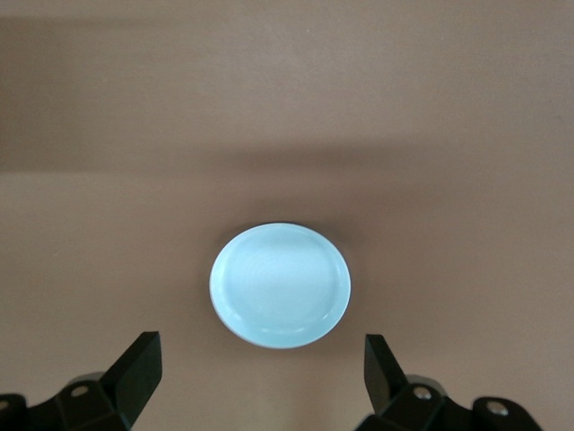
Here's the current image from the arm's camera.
Quick check: width of the pale blue plate at pixel (280, 283) in centimetres? Digits only. 18.6
